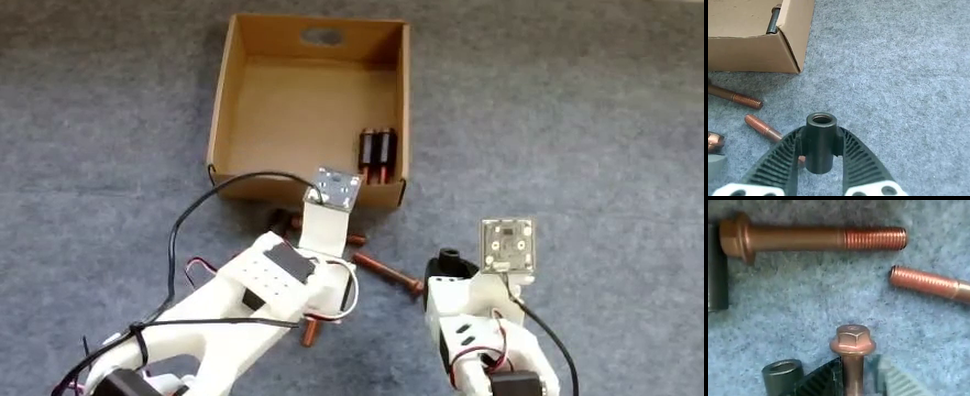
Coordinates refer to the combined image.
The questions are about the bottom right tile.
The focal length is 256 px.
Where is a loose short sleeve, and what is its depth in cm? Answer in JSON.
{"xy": [782, 376], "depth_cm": 10.9}
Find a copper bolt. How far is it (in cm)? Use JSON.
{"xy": [852, 343], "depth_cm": 10.1}
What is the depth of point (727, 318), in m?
0.108
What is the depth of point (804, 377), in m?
0.106
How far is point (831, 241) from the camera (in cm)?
9.5
